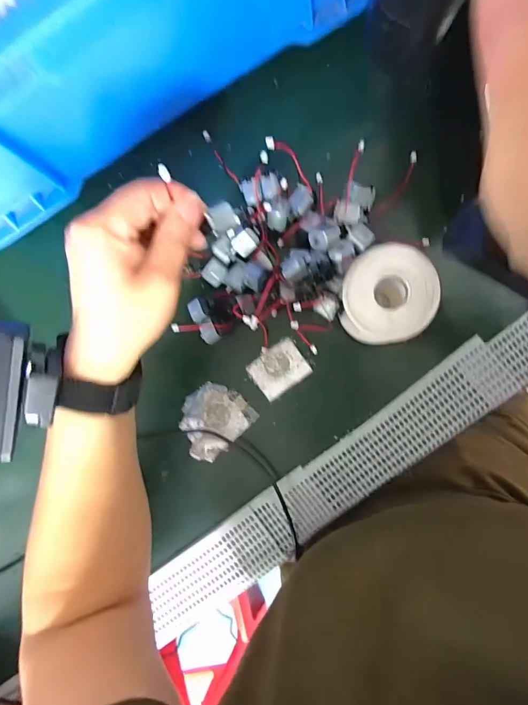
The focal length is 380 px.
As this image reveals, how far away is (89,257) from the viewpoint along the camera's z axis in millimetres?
204

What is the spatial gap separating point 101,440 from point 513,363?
0.32 m

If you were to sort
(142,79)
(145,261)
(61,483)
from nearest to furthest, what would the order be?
(145,261)
(61,483)
(142,79)

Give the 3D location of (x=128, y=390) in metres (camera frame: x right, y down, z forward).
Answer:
(-0.084, 0.024, 0.242)

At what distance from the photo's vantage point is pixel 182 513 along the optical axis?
1.182ft

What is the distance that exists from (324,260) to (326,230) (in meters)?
0.02

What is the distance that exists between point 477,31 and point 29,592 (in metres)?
0.35

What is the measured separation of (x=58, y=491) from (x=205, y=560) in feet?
0.51

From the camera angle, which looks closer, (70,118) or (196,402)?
(70,118)

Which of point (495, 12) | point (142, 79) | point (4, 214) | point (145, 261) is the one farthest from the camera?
point (4, 214)

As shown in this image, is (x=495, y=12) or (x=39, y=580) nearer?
(x=495, y=12)

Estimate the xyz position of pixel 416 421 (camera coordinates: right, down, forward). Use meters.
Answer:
(0.129, 0.059, 0.313)

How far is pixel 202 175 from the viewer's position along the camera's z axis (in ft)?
1.15

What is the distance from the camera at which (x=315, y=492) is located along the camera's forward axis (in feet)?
1.06

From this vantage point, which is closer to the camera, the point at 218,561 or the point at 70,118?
the point at 70,118

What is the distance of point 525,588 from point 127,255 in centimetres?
26.3

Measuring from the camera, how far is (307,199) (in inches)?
12.21

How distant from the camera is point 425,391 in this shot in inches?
12.33

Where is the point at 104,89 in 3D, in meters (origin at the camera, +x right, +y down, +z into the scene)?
(-0.102, -0.169, 0.260)

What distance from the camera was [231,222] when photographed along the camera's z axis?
256 millimetres

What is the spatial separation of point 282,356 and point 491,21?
0.25 metres

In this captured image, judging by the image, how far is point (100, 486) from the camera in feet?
0.81

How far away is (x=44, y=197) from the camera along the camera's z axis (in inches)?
12.48
